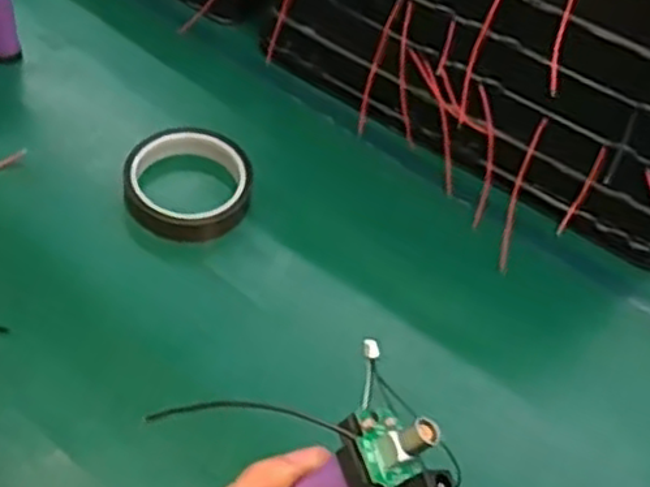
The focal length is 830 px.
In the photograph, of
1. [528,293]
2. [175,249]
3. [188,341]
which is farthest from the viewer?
[528,293]

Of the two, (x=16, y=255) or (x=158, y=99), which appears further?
(x=158, y=99)

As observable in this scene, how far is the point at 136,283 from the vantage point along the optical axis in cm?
55.0

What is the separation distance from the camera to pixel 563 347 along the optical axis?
0.638m

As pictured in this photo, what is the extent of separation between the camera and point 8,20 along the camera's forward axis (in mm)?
636

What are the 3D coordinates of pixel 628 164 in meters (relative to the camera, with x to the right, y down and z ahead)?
(0.206, -0.055, 0.616)

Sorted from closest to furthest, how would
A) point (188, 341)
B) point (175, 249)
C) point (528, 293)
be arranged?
point (188, 341), point (175, 249), point (528, 293)

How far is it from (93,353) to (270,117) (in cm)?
26.7

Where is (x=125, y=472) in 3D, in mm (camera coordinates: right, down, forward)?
(-116, 133, 469)

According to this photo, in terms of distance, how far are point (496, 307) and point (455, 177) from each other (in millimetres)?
102

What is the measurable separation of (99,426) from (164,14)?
421mm

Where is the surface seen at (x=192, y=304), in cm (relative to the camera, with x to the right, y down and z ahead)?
(-8.9, 4.0, 54.5)

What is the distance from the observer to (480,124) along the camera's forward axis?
633 millimetres

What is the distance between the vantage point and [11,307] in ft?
1.702

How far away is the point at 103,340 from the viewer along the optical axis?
1.690ft

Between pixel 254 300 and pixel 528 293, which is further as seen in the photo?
pixel 528 293

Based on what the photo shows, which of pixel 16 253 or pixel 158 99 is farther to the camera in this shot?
pixel 158 99

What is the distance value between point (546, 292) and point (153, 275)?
29.2cm

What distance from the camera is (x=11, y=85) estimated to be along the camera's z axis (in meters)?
0.655

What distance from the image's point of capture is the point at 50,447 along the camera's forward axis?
0.471 meters

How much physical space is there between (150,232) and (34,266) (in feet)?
0.284

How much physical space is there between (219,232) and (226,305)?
0.241 ft

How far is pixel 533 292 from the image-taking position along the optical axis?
64.6 cm
